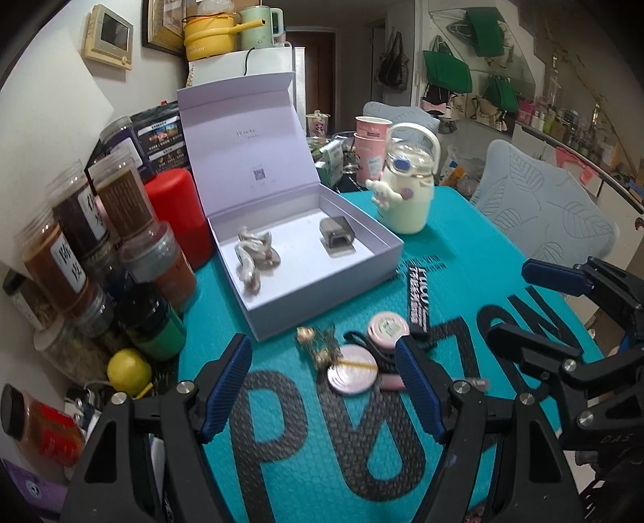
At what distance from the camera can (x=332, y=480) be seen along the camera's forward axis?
0.533 ft

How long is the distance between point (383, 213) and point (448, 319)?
21.4 cm

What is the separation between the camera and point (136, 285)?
241 mm

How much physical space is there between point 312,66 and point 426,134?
3854 millimetres

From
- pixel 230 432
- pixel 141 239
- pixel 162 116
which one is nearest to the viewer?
pixel 230 432

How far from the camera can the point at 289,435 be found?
0.197m

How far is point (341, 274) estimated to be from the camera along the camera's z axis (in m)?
0.285

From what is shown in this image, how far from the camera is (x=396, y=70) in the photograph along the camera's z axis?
1591mm

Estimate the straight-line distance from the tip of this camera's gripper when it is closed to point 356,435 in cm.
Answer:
14.2

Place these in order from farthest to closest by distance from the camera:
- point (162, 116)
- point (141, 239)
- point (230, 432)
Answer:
point (162, 116)
point (141, 239)
point (230, 432)

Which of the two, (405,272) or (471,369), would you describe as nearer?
(471,369)

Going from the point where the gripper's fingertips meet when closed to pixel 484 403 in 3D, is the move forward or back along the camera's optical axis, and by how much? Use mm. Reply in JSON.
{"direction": "back", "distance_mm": 72}

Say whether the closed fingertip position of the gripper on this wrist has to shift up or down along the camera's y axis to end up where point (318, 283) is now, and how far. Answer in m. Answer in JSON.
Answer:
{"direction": "up", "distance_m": 0.022}

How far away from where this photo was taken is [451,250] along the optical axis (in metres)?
0.399

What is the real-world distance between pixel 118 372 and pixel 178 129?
39.4cm

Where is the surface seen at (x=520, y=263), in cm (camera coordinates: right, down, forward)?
(39.4, -1.8, 37.0)

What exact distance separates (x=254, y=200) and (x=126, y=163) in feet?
0.767

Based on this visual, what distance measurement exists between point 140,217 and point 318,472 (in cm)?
32.7

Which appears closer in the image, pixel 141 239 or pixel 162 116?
pixel 141 239

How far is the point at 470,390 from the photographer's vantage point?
0.215 ft

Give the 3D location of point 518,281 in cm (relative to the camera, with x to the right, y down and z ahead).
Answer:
(35.4, 1.7, 33.9)

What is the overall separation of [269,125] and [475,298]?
461 mm

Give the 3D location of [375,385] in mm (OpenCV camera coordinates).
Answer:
(58, 119, 236)

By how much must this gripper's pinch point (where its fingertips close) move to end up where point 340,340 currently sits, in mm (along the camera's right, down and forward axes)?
(23, 44, 148)

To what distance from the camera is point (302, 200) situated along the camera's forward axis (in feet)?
1.487

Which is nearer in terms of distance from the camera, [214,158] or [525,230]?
[214,158]

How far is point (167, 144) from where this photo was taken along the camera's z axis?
1.085 ft
